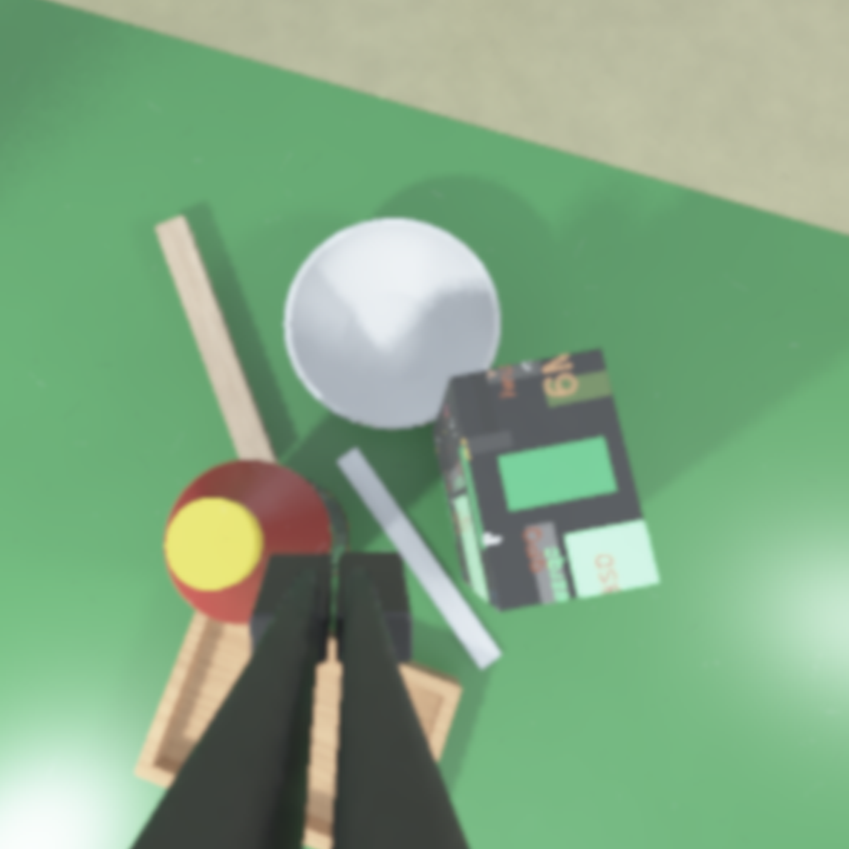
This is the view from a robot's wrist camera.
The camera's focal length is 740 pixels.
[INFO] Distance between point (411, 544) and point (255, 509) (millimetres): 175 mm
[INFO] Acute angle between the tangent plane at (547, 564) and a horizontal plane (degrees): 0°
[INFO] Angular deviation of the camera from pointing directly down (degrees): 8°
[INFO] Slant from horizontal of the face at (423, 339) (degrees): 0°
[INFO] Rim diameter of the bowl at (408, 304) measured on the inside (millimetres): 114 mm
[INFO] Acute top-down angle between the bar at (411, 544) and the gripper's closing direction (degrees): 56°
